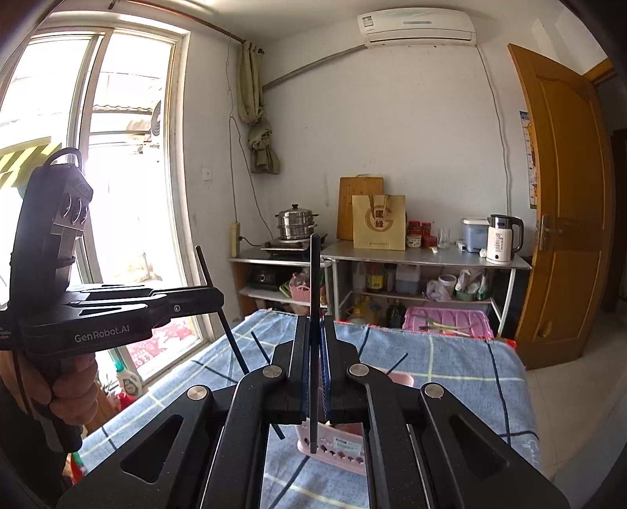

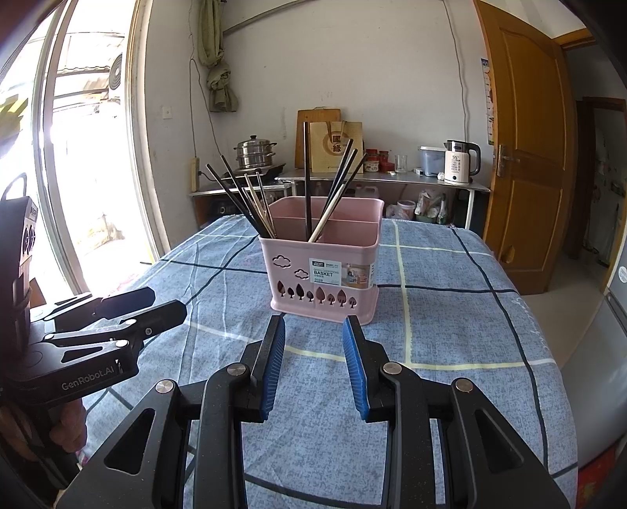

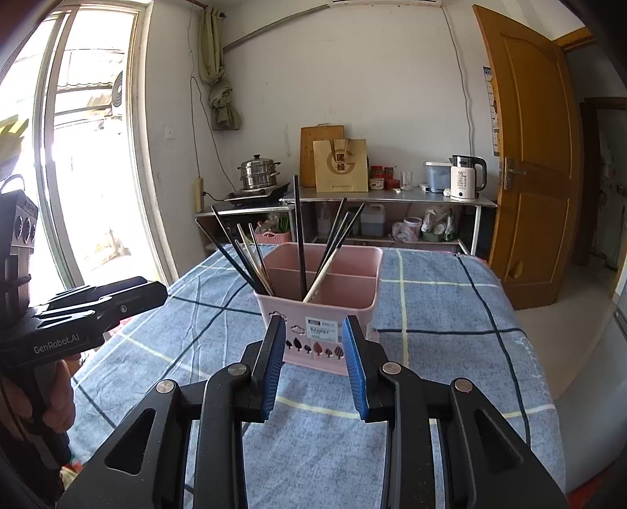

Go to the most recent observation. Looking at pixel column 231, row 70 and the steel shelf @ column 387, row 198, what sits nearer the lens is the steel shelf @ column 387, row 198.
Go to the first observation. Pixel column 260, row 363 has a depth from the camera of 0.53 m.
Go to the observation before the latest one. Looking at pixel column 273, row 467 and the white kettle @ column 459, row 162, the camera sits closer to pixel column 273, row 467.
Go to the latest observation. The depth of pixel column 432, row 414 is 0.06 m.
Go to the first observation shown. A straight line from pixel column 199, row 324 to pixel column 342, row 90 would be 1.96 m long.
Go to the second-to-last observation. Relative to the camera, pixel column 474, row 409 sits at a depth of 0.05 m.
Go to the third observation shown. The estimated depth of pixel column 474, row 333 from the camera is 0.31 m.
